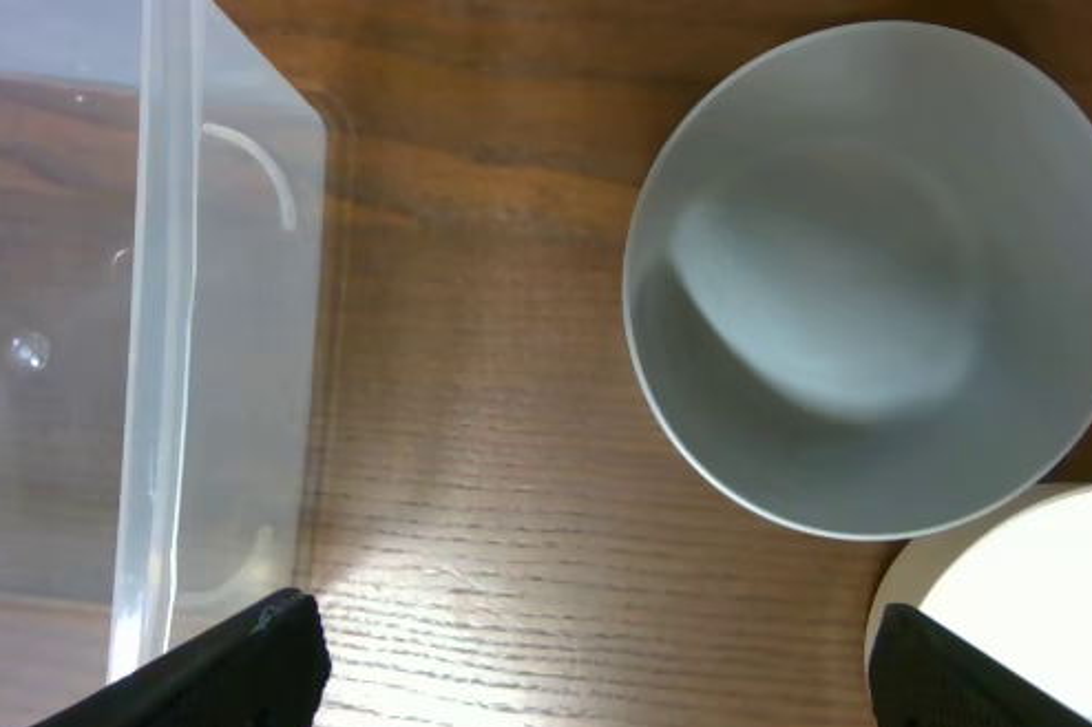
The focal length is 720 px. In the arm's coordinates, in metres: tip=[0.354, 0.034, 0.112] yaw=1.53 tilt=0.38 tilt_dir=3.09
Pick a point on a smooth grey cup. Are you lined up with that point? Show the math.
Smooth grey cup: pixel (883, 253)
Spot straight below the gripper: (587, 488)
Offset right in the picture ≈ 0.086 m
Offset up in the picture ≈ 0.072 m
Picture right, in the arm's axes = (cos(yaw), sin(yaw)) = (cos(1.53), sin(1.53)) = (0.041, 0.999)
Picture up, in the arm's axes = (-sin(yaw), cos(yaw)) = (-0.999, 0.041)
Move = offset right × picture right + offset up × picture up = 0.086 × (0.041, 0.999) + 0.072 × (-0.999, 0.041) = (-0.068, 0.089) m
New position = tip + move = (0.354, 0.034) + (-0.068, 0.089) = (0.286, 0.123) m
Length of the move = √((-0.068)² + 0.089²) = 0.112 m
Lined up (within 0.02 m)? 0.112 ≥ 0.02, so no
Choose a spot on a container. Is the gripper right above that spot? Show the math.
Container: pixel (105, 140)
Spot straight below the gripper: (587, 488)
Offset right in the picture ≈ -0.144 m
Offset up in the picture ≈ 0.102 m
Picture right, in the arm's axes = (cos(yaw), sin(yaw)) = (cos(1.53), sin(1.53)) = (0.041, 0.999)
Picture up, in the arm's axes = (-sin(yaw), cos(yaw)) = (-0.999, 0.041)
Move = offset right × picture right + offset up × picture up = -0.144 × (0.041, 0.999) + 0.102 × (-0.999, 0.041) = (-0.108, -0.140) m
New position = tip + move = (0.354, 0.034) + (-0.108, -0.140) = (0.246, -0.106) m
Length of the move = √((-0.108)² + (-0.140)²) = 0.177 m
Lined up (within 0.02 m)? 0.177 ≥ 0.02, so no
